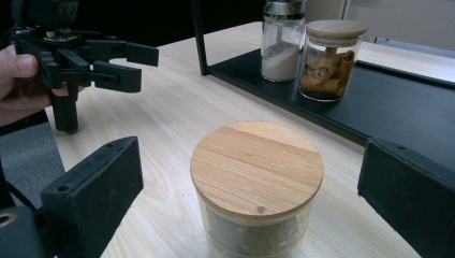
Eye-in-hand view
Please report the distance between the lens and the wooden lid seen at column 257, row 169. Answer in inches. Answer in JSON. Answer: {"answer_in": 5.3}
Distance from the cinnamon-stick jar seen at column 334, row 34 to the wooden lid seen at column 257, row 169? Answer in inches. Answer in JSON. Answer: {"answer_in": 9.4}
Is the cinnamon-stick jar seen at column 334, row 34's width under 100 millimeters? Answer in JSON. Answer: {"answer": true}
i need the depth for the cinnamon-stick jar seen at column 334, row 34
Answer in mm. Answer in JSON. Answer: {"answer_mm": 288}
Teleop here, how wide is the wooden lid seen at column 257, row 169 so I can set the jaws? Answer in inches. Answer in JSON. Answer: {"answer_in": 2.9}
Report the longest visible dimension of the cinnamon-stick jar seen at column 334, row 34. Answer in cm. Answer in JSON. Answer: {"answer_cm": 10.8}
